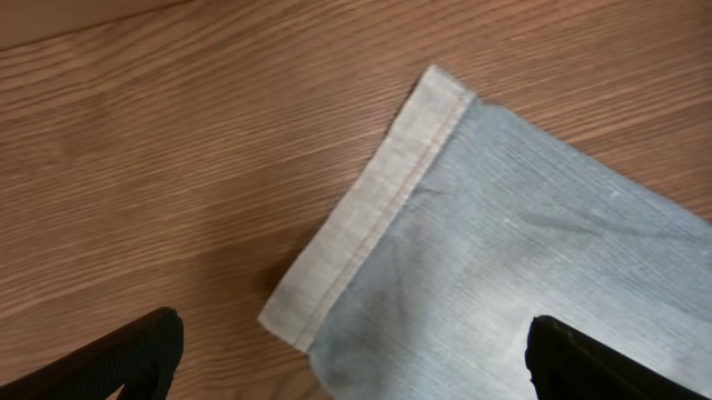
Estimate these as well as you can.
camera range to the spot at x=554, y=108 - 24 centimeters
the spot at x=91, y=140 z-depth - 24 centimeters
the spot at x=467, y=322 depth value - 23 centimeters
the spot at x=661, y=75 to the spot at x=256, y=259 dist - 30 centimeters
camera depth of the spot at x=256, y=259 - 24 centimeters
depth reading for the spot at x=427, y=65 - 24 centimeters
